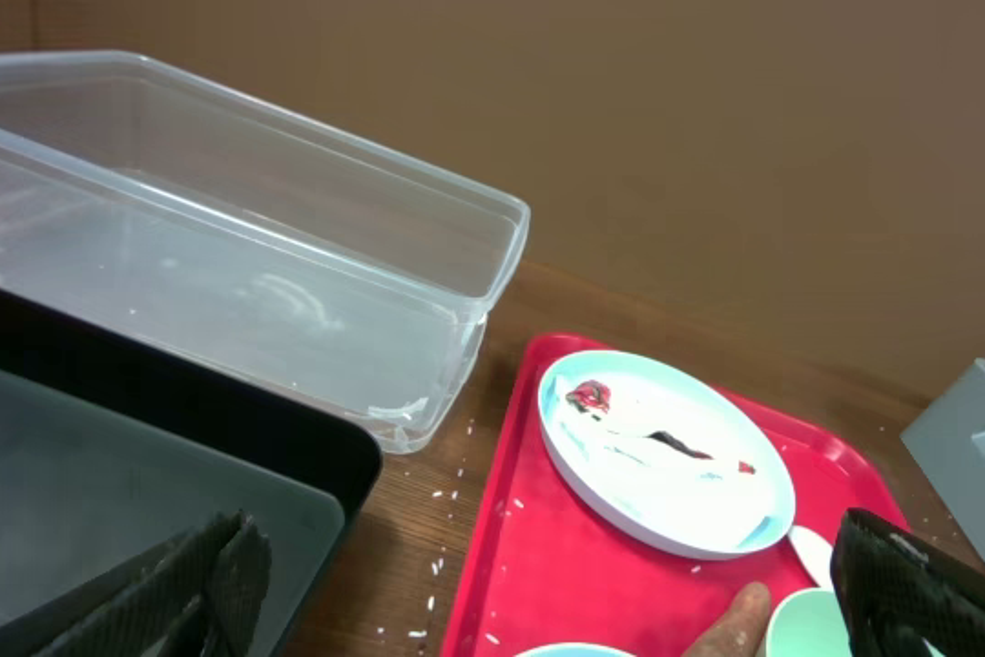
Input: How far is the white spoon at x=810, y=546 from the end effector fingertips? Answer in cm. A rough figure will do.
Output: 35 cm
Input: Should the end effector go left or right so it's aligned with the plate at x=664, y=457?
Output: right
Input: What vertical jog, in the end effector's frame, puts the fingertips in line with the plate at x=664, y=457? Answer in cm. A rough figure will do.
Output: down: 19 cm
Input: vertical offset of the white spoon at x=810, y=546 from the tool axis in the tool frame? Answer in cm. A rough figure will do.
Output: down: 22 cm
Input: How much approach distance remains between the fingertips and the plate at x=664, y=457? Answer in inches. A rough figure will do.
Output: 10 in
